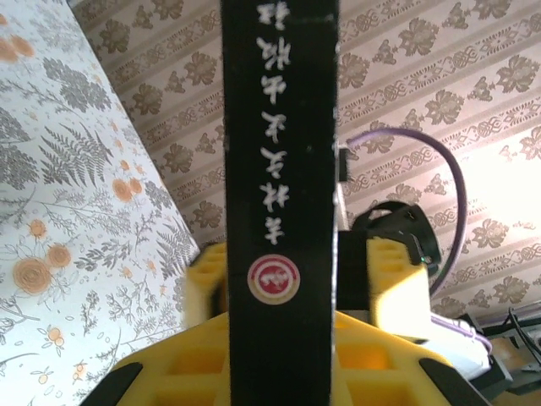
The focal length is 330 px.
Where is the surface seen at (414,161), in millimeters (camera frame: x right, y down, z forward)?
(290, -87, 673)

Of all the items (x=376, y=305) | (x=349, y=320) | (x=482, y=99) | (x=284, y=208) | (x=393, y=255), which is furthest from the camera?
(x=482, y=99)

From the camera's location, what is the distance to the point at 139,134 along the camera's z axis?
729 millimetres

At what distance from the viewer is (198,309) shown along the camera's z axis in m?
0.15

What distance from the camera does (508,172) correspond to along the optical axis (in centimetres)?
65.2

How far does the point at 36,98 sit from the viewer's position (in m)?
0.45

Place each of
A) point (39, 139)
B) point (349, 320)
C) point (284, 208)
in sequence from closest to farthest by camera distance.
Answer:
point (284, 208)
point (349, 320)
point (39, 139)

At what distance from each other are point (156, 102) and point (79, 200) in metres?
0.34

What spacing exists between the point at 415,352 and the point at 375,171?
2.159ft

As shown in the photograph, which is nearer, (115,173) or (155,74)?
(115,173)

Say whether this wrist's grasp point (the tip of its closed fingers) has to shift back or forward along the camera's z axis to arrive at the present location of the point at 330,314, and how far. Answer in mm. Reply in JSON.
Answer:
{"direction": "back", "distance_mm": 44}

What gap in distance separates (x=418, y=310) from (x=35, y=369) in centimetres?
35.0

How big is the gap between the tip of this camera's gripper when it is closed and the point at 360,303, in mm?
132

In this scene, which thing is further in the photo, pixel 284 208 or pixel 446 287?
pixel 446 287

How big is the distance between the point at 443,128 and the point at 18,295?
71.4 centimetres

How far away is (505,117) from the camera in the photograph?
62.8cm

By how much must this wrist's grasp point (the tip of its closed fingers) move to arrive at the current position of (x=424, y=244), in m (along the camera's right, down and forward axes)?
(0.122, -0.001, 0.174)

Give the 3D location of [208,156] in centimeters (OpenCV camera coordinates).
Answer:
(-14.2, -10.2, 72.0)

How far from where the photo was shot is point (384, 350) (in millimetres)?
67

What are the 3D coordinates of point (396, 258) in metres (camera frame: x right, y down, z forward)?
(0.062, 0.028, 0.165)

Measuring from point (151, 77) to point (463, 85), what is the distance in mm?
628

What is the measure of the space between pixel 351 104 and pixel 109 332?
56.8cm

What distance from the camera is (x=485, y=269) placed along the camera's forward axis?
709mm

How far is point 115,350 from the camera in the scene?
15.74 inches

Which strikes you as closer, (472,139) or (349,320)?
(349,320)

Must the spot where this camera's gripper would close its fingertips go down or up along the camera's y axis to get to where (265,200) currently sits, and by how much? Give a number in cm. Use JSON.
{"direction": "up", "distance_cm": 3.5}

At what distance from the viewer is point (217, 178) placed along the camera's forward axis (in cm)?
73.0
